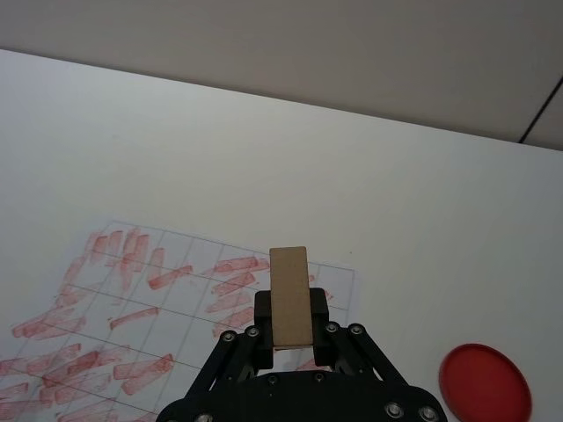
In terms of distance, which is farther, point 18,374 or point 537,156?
point 537,156

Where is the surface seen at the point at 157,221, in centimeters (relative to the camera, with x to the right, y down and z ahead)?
(-13.6, 1.2, 38.2)

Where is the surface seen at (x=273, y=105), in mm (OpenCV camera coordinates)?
(-10, -147, 482)

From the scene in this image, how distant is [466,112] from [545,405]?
0.314 meters

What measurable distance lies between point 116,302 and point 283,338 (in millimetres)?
234

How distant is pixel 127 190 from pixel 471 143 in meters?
0.428

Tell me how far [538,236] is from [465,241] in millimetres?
77

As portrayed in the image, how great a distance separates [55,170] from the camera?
43.6 centimetres

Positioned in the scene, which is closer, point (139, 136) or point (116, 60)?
point (139, 136)

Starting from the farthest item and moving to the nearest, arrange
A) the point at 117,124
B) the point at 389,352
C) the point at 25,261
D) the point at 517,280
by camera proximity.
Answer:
the point at 117,124 > the point at 25,261 > the point at 517,280 > the point at 389,352

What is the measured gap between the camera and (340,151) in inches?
16.99

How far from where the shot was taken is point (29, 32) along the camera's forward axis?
0.552m

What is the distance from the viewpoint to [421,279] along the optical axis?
330 millimetres

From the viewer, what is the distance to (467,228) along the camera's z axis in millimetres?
363

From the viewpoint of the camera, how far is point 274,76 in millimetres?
471

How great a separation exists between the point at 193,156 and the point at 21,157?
233 mm

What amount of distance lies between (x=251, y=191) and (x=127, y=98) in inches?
10.35

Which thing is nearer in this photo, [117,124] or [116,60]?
[117,124]

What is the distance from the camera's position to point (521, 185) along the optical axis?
394 mm

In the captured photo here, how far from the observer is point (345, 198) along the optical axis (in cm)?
39.1

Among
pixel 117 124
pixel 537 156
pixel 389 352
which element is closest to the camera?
pixel 389 352

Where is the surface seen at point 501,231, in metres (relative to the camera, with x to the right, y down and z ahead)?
(0.231, 0.022, 0.359)

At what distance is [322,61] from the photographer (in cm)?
43.1
